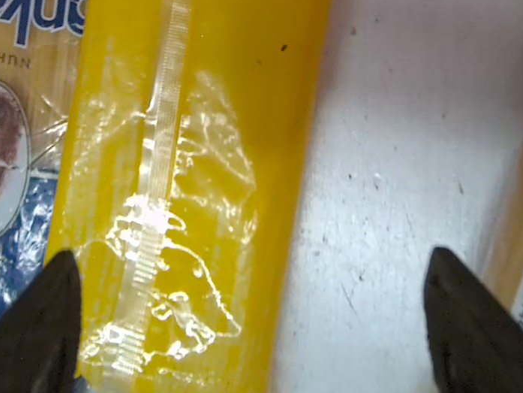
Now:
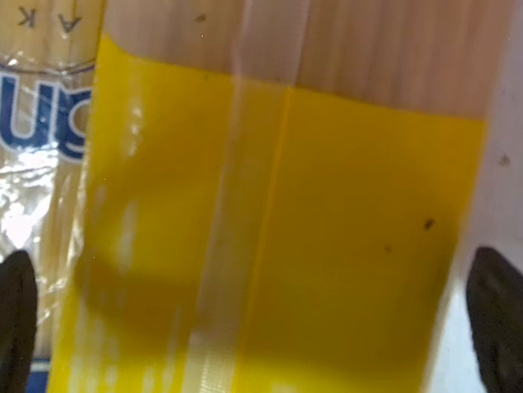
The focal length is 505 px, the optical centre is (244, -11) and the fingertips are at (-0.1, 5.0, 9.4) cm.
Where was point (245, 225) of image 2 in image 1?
[175, 50]
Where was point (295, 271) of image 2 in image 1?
[205, 79]
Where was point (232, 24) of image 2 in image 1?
out of view
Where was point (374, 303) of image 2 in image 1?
[253, 99]
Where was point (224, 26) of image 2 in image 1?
out of view
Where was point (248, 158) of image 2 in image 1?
[176, 8]
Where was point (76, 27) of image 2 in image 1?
out of view
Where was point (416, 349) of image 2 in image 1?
[283, 135]
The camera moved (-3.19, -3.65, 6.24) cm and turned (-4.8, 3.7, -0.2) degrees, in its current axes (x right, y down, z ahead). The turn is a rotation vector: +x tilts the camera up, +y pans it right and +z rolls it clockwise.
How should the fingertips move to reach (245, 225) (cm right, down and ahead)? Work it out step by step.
Same point in image 1: (175, 50)
Lens distortion: small
With the camera's turn undone = (175, 50) rotated by (4.8, -3.7, 0.2) degrees = (142, 8)
Shift in y = 8 − 225 = -217 px
Pixels from centre = 8 − (-11) = 19 px
Depth = (focal length × move down − pixels from centre × move ahead) ÷ shift = (505 × (-3.65) − 19 × 6.24) ÷ (-217) = (-1843.25 − 118.56) ÷ (-217) = -1961.81 ÷ (-217) = 9.0 cm
Right of the camera ≈ 0.0 cm
Down from the camera ≈ 4.0 cm
Offset = (right, down, depth) − fingertips = (0.0, 4.0, 9.0) − (-0.1, 5.0, 9.4) = (0.1, -1.0, -0.4) cm
Between the fingers? maybe
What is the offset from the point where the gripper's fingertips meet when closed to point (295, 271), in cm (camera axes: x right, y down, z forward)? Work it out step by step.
Same point in image 1: (205, 79)
Lens distortion: small
With the camera's turn undone = (205, 79) rotated by (4.8, -3.7, 0.2) degrees = (172, 36)
Shift in y = 36 − 271 = -235 px
Pixels from centre = 36 − (-11) = 47 px
Depth = (focal length × move down − pixels from centre × move ahead) ÷ shift = (505 × (-3.65) − 47 × 6.24) ÷ (-235) = (-1843.25 − 293.28) ÷ (-235) = -2136.53 ÷ (-235) = 9.1 cm
Right of the camera ≈ 0.9 cm
Down from the camera ≈ 4.7 cm
Offset = (right, down, depth) − fingertips = (0.9, 4.7, 9.1) − (-0.1, 5.0, 9.4) = (1.0, -0.3, -0.3) cm
Between the fingers? yes
